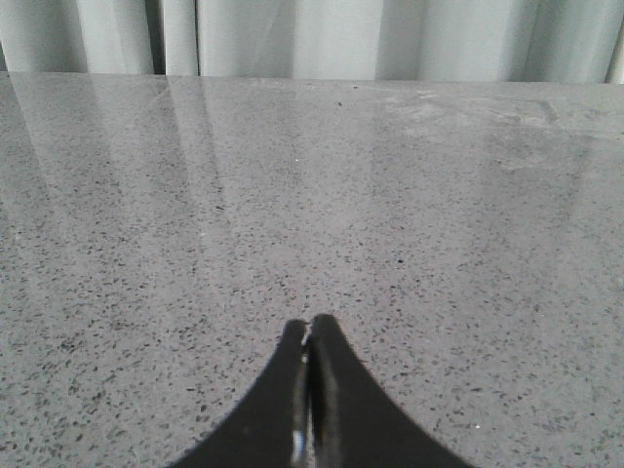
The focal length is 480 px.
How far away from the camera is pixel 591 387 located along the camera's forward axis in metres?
0.20

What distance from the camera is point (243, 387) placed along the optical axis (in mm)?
193

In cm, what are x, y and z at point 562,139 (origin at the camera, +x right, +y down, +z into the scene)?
(23.2, -7.6, 44.3)

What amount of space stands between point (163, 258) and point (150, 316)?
48 mm

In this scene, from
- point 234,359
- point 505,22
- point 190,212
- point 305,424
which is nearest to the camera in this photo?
point 305,424

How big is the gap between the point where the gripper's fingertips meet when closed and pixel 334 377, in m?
0.03

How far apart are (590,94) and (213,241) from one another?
51.8 cm

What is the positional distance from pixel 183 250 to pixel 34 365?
0.10 metres

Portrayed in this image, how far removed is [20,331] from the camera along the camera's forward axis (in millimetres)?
218

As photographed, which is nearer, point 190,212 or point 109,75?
point 190,212

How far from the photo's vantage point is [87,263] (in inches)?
10.42

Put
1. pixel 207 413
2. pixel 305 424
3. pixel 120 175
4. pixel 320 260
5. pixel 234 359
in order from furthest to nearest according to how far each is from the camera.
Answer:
pixel 120 175 > pixel 320 260 > pixel 234 359 > pixel 207 413 > pixel 305 424

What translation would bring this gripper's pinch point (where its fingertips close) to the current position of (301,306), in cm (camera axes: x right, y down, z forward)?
(-0.6, 0.9, 11.9)

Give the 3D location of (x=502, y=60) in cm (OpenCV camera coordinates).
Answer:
(24.8, -20.7, 61.9)

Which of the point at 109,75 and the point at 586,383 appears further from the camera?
the point at 109,75

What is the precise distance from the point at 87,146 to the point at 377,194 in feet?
0.83

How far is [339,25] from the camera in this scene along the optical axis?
0.60m

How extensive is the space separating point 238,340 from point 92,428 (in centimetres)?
6.5

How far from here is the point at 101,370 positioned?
0.654ft

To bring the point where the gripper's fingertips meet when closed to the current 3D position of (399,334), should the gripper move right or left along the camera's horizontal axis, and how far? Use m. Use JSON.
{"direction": "right", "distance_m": 0.038}

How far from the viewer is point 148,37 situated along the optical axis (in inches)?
24.57

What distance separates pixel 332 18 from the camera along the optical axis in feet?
1.97

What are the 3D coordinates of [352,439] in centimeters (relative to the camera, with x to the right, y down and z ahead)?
(0.6, 3.0, 6.7)

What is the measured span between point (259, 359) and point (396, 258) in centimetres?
10.5

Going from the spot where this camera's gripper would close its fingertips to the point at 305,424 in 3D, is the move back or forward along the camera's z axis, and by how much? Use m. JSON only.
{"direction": "back", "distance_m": 0.041}

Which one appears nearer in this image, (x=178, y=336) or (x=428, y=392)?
(x=428, y=392)

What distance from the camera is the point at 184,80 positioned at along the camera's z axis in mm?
616
